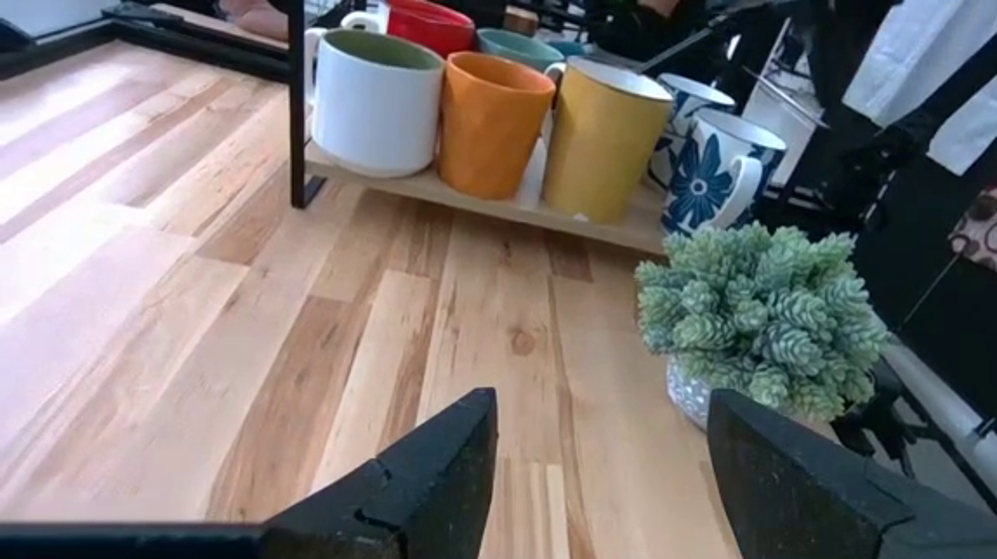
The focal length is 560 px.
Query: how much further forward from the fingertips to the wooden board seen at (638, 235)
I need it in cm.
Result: about 41.4 centimeters
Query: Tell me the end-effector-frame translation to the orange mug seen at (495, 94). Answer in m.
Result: 0.059 meters left, then 0.069 meters up, then 0.356 meters forward
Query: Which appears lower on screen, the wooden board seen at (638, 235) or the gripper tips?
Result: the gripper tips
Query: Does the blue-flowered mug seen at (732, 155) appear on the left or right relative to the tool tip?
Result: right
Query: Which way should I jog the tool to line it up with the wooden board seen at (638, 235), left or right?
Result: right
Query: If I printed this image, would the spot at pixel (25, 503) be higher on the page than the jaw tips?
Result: no
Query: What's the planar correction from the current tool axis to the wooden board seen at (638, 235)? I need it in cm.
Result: 6.1 centimeters right, then 5.0 centimeters down
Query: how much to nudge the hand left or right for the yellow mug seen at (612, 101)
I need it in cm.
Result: 2.9 centimeters right
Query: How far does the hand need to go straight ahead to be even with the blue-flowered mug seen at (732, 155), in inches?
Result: about 15.1 inches
